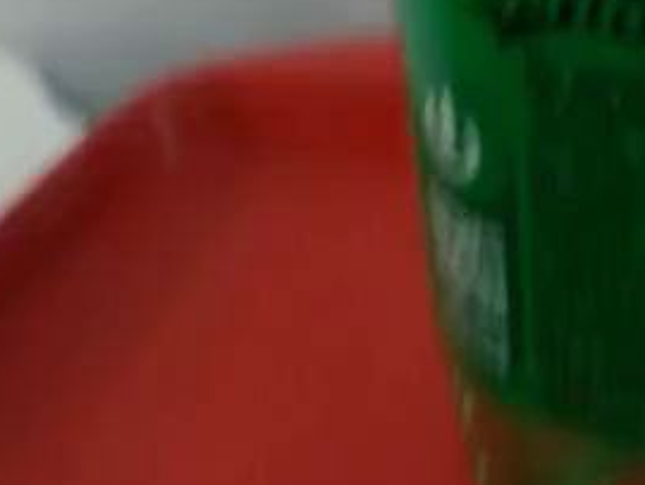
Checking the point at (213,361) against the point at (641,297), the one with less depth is the point at (641,297).
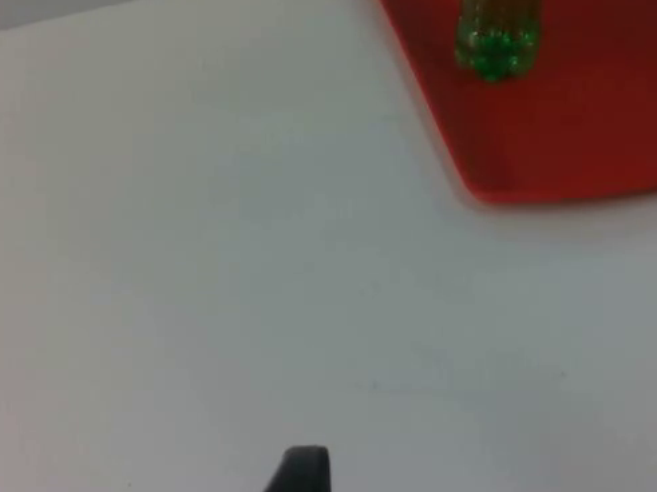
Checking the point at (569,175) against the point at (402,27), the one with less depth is the point at (569,175).
